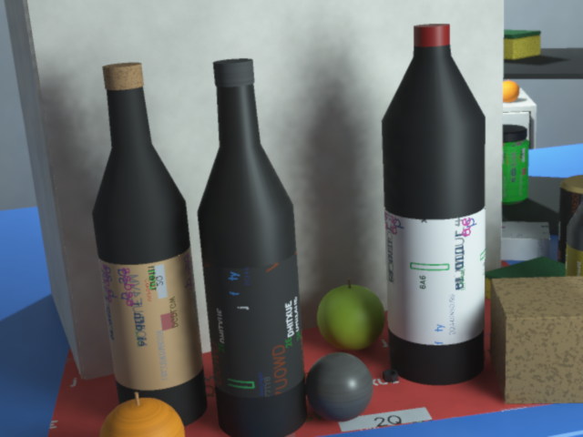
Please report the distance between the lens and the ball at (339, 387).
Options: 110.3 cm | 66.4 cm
66.4 cm
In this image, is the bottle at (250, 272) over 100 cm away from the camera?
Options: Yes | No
No
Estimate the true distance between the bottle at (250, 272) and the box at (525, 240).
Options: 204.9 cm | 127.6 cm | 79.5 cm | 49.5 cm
49.5 cm
